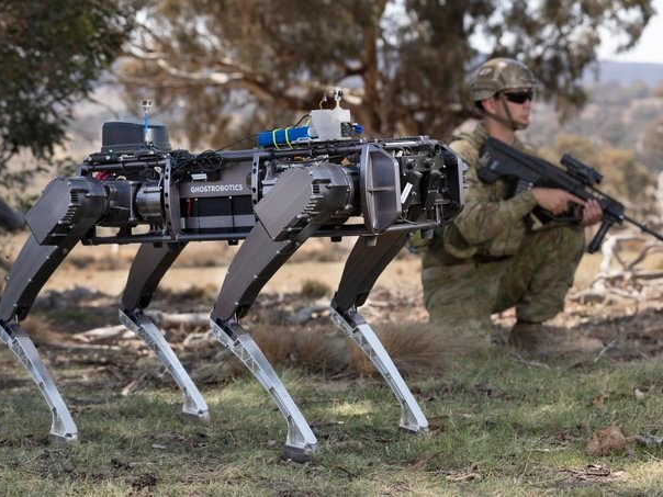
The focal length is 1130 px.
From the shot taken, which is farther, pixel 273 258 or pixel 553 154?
pixel 553 154

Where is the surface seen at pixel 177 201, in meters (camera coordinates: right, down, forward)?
(-0.75, -0.23, 5.46)

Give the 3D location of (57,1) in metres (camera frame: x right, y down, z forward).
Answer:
(-2.70, -2.44, 11.07)

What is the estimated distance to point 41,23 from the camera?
11102 millimetres

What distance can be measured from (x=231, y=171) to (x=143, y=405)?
1.83 meters

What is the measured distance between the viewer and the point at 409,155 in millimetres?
5248

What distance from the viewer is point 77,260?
79.9 ft

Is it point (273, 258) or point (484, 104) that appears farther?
point (484, 104)

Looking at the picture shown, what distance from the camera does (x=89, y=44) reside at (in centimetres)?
1186

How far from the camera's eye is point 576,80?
2412 cm

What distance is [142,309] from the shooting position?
6.45 metres

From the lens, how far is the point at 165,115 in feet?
104

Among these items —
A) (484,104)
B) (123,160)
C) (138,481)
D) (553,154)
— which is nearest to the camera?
(138,481)

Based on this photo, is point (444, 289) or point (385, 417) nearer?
point (385, 417)

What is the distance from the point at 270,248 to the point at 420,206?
821 mm

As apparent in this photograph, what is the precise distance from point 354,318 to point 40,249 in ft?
5.34

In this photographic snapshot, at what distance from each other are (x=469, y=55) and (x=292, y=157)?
56.4 ft

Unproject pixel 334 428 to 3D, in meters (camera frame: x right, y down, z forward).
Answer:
(0.01, 0.94, 5.86)

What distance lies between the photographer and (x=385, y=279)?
16.2 meters

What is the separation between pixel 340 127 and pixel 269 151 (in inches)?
14.3

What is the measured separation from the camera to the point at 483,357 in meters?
7.94

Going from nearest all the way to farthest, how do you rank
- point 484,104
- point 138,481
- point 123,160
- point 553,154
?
point 138,481
point 123,160
point 484,104
point 553,154

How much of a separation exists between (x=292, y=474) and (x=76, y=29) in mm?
7710
